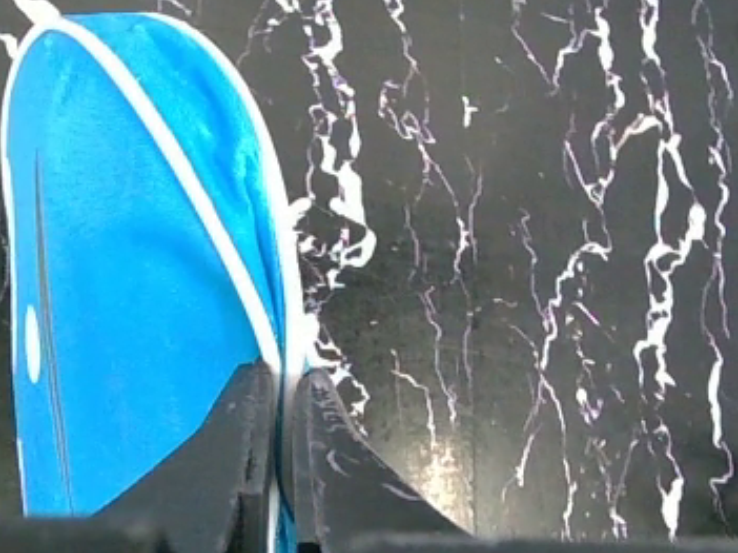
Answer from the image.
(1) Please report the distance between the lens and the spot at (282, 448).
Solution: The camera is 11.0 cm from the spot at (282, 448).
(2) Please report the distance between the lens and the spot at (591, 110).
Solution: The camera is 47.3 cm from the spot at (591, 110).
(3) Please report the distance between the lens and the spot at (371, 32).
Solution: The camera is 42.0 cm from the spot at (371, 32).
